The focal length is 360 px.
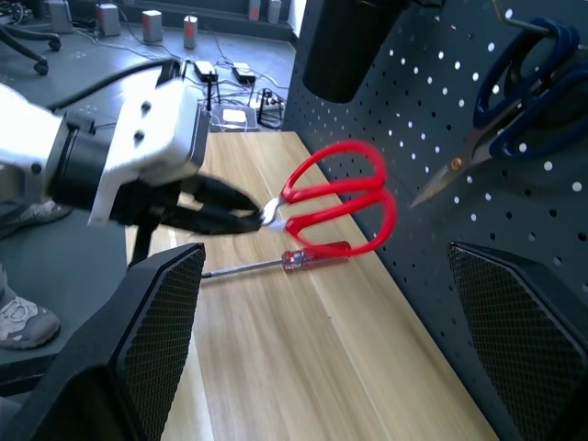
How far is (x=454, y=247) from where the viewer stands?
10.0 cm

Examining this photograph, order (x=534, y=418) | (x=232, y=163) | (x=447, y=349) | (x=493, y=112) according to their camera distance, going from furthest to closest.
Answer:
(x=232, y=163) → (x=447, y=349) → (x=493, y=112) → (x=534, y=418)

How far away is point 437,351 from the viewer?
1.219ft

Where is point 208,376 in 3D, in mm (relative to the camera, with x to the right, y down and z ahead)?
(-69, 134, 310)

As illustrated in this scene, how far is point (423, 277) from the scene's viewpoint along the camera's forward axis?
387 mm

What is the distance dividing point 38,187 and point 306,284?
10.86 inches

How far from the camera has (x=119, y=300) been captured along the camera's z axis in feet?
0.224

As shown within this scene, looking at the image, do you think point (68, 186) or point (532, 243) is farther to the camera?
point (532, 243)

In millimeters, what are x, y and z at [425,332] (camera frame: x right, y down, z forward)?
(147, 120, 386)

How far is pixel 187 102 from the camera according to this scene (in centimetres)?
18.9

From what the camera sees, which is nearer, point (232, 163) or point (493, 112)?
point (493, 112)

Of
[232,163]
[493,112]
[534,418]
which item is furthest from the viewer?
[232,163]

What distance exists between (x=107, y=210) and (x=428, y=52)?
30.7 cm

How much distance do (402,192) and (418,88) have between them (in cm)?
10.9

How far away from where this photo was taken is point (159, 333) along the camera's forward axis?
71 millimetres

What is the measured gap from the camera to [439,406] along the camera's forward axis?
0.332 meters

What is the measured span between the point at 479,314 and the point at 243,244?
0.359 m

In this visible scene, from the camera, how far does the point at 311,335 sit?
0.360m

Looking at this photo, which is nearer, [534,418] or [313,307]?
[534,418]

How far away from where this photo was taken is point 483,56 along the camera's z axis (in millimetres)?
277

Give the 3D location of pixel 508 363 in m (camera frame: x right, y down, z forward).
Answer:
(0.047, 0.030, 0.076)

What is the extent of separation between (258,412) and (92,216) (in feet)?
0.679

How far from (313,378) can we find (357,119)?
315 millimetres
